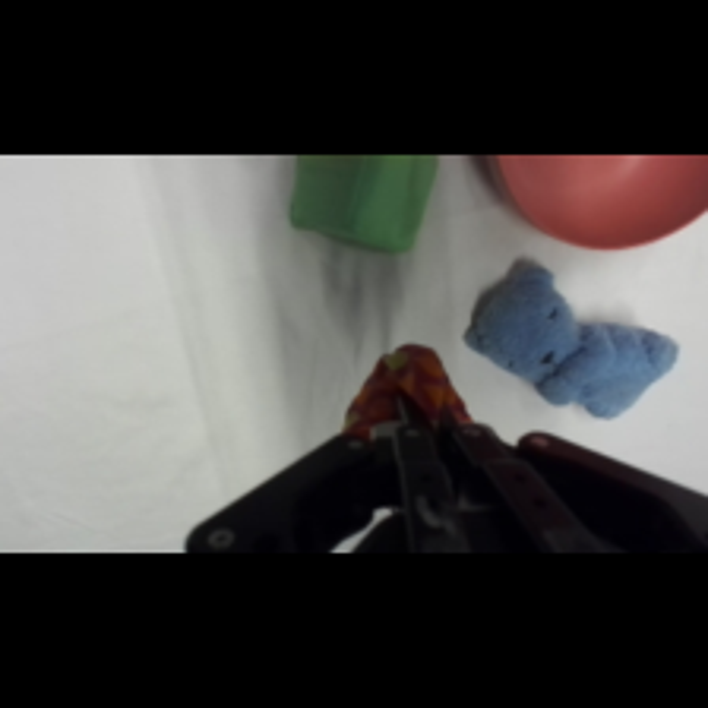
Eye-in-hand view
(1) Could you estimate how far the spot at (355, 276) is from the camera (millimeters)? Digits only.
Solution: 307
(2) Find the distance between the spot at (172, 380) and the camera. Give it in millimeters. Digits only.
Solution: 327
(3) How far away does the spot at (532, 352) sit from the point where this was shot (millimeters)? Digits only.
Solution: 280
(4) Kindly provide the distance between the spot at (83, 229) and the spot at (532, 352). Give it in millimeters. Digits only.
Solution: 348
(5) How far is the spot at (336, 241) from me, looking through this camera (millimeters)? Digits only.
Solution: 299
(6) depth of the spot at (677, 273)
Give it in millimeters. Digits only.
Solution: 318
